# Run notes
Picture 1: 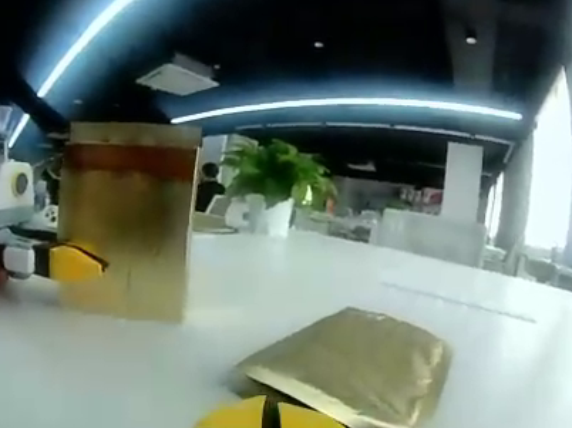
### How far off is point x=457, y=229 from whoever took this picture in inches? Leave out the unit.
41.8

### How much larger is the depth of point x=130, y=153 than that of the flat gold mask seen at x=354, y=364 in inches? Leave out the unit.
1.7

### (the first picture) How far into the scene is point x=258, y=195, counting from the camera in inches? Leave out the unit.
37.4

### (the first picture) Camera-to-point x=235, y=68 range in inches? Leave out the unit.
147.0

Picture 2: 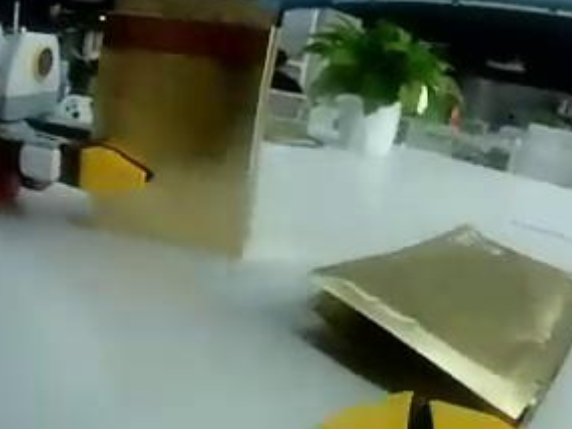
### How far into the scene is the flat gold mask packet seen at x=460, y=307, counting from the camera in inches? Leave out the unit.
7.5

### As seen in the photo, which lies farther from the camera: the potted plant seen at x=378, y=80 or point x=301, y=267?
potted plant seen at x=378, y=80

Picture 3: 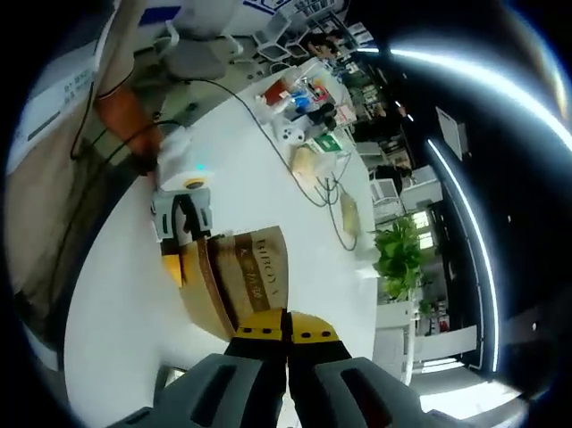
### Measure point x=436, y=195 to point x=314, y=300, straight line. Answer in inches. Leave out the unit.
204.6

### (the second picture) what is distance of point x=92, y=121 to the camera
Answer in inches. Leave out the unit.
11.1

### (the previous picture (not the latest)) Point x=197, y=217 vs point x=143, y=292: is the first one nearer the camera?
no

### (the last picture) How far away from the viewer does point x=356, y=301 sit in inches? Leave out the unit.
29.7

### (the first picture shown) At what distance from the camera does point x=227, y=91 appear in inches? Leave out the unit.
172.8

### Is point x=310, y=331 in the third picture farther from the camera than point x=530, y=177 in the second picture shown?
no

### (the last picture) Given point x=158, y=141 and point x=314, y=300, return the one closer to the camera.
point x=158, y=141

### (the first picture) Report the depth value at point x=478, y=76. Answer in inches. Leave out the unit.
108.7

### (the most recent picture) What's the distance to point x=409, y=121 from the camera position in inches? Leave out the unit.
166.4

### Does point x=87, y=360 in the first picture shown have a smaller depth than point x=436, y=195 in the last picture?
yes

